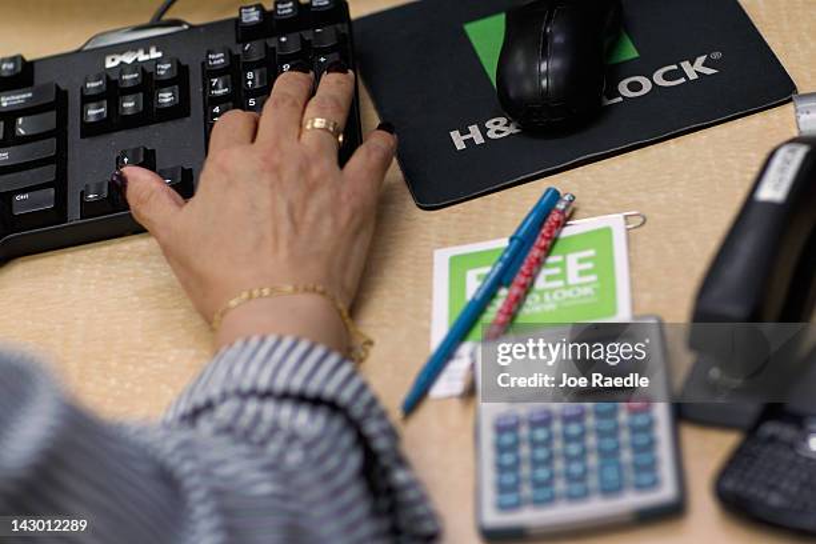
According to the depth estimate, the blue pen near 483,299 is 80.6 centimetres from the camera.
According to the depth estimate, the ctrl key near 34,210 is 88.8 centimetres from the camera.
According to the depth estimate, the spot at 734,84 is 88.1 centimetres from the camera.
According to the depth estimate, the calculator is 72.1 centimetres from the camera.
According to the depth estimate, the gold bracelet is 80.6 centimetres from the camera.
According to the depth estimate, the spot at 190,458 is 69.8 centimetres from the camera.
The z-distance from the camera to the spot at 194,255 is 84.3 centimetres.
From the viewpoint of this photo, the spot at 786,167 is 75.6 centimetres away.
